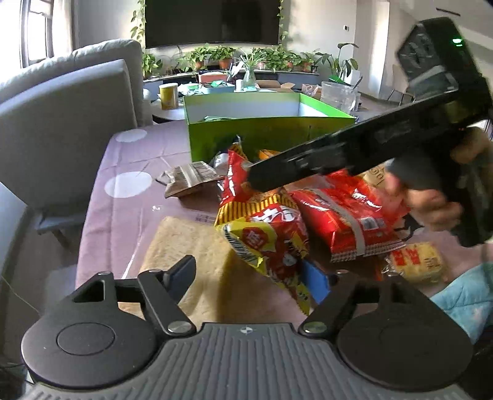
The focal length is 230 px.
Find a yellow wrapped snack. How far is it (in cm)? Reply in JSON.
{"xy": [416, 258], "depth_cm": 17.3}
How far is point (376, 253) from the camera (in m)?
0.18
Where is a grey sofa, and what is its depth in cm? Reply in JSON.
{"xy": [67, 101], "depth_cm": 36.6}
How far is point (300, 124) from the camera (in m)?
0.30
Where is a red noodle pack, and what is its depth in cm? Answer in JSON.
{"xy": [348, 218], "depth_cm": 18.3}
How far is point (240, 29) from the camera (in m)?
2.05
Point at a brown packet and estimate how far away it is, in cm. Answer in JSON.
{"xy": [190, 178], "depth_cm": 25.5}
